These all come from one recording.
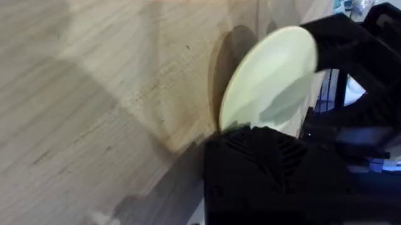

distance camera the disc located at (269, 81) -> about 7.3 inches
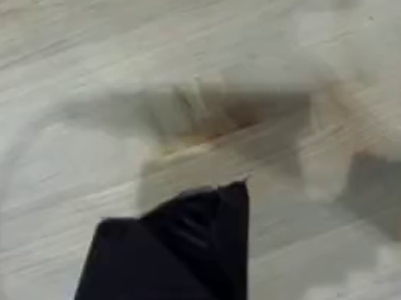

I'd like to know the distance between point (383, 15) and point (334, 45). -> about 1.7 inches
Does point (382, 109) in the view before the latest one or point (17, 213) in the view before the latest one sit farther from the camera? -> point (382, 109) in the view before the latest one
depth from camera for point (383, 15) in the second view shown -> about 15.5 inches
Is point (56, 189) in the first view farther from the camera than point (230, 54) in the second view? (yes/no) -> no
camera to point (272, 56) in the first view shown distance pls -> about 6.9 inches
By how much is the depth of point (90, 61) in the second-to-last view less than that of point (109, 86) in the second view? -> 11.7 inches
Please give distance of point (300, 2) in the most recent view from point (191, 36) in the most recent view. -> about 3.3 inches
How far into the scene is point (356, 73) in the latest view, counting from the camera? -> about 15.5 inches
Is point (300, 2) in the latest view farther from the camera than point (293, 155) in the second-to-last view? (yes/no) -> yes
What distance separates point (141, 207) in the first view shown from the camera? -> about 4.8 inches
